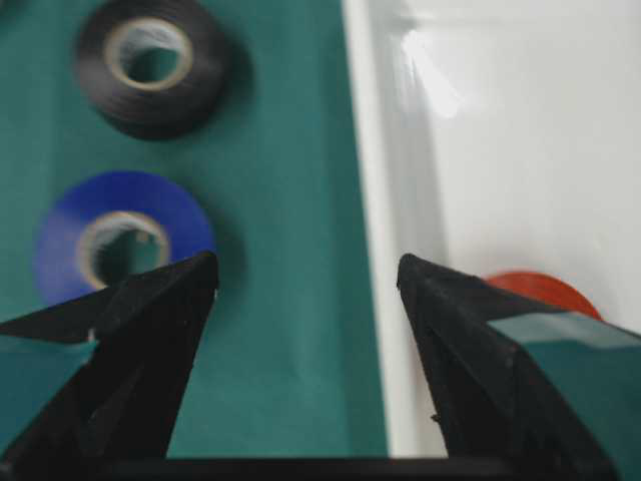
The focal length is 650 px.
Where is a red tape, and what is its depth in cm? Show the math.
Pixel: (540, 291)
Endpoints: (497, 272), (593, 304)
Apparent span = sqrt((593 - 497)**2 + (304 - 272)**2) = 101 px
True span ~ 4.2 cm
Distance = focal length * true span / apparent span = 650 * 4.2 / 101 = 27.0 cm
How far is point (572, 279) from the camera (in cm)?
29.6
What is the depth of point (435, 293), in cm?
12.4
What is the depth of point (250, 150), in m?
0.31
